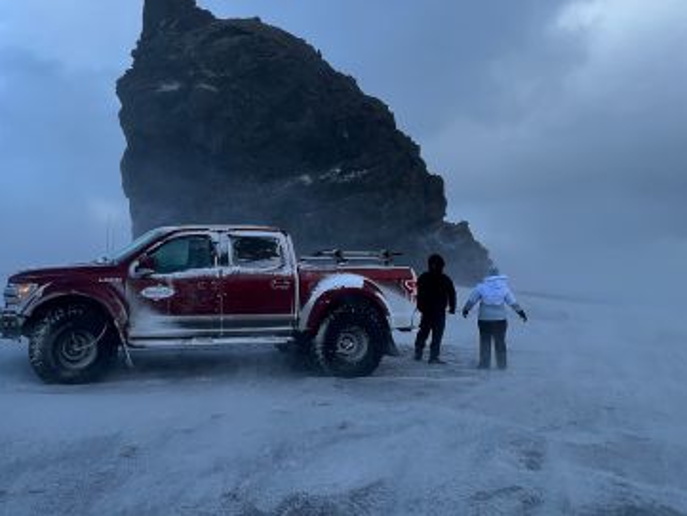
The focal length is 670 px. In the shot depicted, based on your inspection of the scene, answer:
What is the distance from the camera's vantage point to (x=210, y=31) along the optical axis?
5242 centimetres

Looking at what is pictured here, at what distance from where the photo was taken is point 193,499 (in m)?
4.63

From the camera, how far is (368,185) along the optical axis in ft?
171

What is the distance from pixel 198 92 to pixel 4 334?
45.0m

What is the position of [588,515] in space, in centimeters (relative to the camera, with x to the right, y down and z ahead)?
(166, 179, 499)

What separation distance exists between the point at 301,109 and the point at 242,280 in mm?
43409

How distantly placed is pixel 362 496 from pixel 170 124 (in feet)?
165

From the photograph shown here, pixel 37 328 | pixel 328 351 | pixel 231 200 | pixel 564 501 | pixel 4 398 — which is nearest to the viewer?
pixel 564 501

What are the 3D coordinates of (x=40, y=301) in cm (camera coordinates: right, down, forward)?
(-383, 54, 790)

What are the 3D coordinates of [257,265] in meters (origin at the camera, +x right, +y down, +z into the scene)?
(-1.27, 0.09, 9.21)

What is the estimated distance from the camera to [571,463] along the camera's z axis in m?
6.09

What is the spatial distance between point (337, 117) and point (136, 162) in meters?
17.5

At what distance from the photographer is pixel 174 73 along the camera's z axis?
5203cm

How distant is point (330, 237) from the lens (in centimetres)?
4981

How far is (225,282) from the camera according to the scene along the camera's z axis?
8.95 meters

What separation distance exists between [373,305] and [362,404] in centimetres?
215

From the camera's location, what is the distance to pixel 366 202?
51525 millimetres

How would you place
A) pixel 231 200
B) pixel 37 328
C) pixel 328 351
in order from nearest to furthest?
1. pixel 37 328
2. pixel 328 351
3. pixel 231 200

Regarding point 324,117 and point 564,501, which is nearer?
point 564,501

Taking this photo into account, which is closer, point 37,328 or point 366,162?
point 37,328

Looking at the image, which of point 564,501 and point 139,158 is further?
point 139,158

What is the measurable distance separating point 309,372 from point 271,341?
0.77 meters

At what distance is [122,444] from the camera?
18.4 ft
